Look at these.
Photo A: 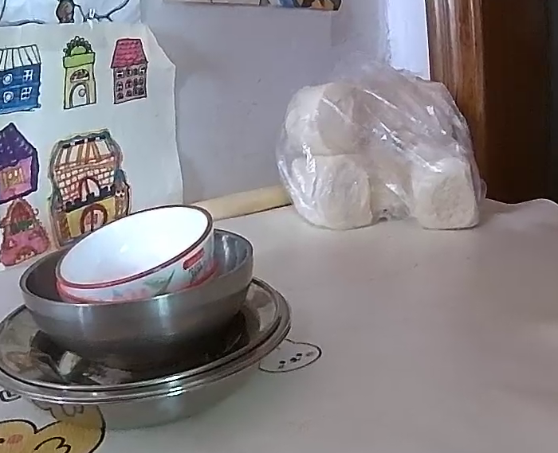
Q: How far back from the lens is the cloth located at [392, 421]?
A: 10.0 in
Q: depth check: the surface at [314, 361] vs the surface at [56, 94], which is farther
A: the surface at [56, 94]
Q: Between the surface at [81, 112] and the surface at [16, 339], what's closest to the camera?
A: the surface at [16, 339]
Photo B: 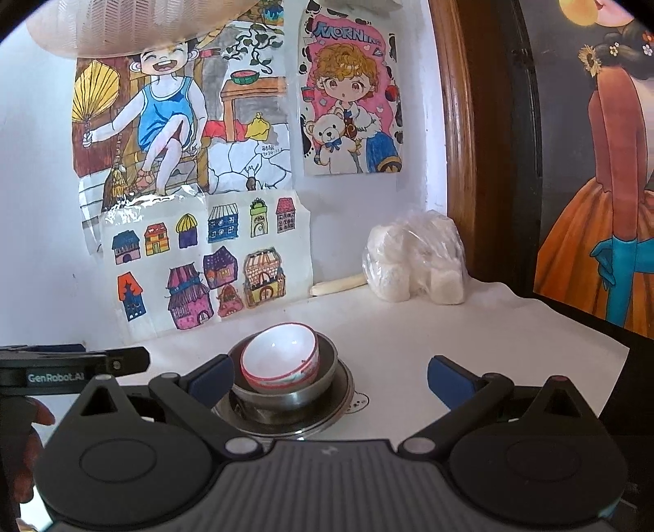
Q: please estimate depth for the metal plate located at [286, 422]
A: 10.9 in
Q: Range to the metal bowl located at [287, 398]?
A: 10.6 in
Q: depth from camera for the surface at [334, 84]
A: 19.7 in
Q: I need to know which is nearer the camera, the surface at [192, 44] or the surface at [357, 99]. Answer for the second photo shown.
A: the surface at [192, 44]
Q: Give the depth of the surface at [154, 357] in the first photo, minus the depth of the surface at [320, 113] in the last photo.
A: -9.5 in
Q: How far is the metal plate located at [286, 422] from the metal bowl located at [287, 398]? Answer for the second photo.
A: 1.2 in
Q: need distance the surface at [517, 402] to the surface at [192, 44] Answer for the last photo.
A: 22.7 in
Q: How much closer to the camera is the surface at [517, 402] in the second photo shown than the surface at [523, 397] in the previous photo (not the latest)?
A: 7.6 in
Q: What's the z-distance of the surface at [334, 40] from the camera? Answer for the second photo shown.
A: 18.3 in
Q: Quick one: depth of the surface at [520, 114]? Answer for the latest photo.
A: 23.5 in
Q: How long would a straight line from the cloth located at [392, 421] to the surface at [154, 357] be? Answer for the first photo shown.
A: 4.5 in
